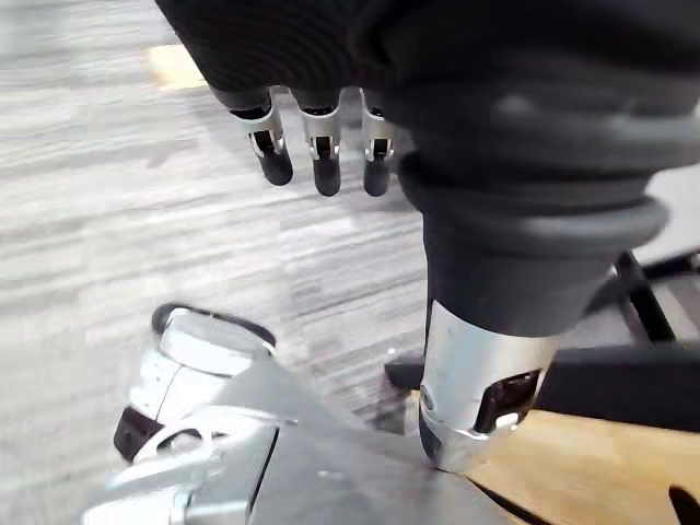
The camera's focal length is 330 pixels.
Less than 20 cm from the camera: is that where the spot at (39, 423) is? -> nope
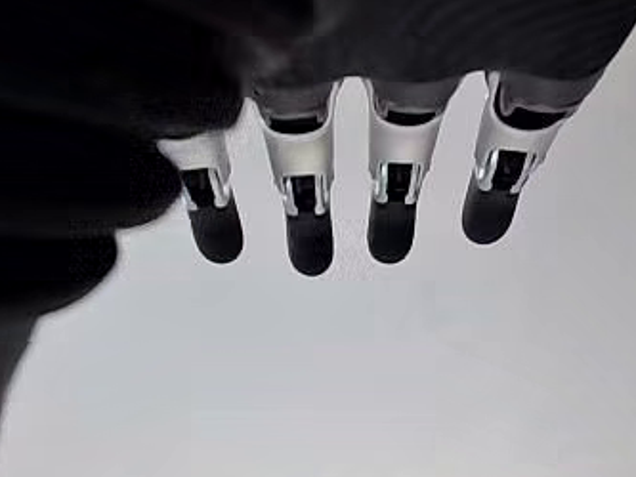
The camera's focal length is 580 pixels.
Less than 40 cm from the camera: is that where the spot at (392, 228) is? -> yep
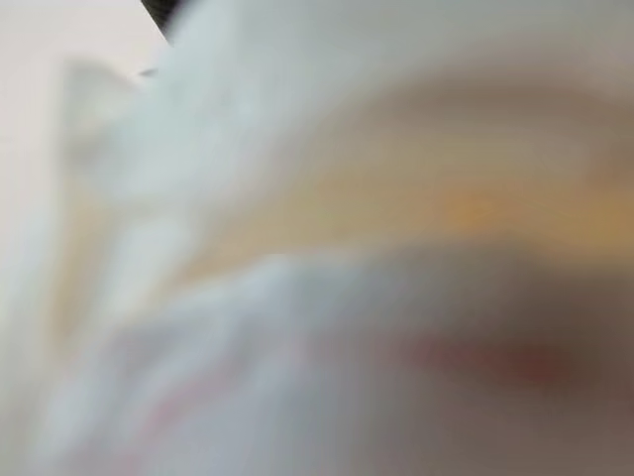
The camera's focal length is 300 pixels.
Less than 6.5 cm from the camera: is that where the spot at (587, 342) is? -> nope
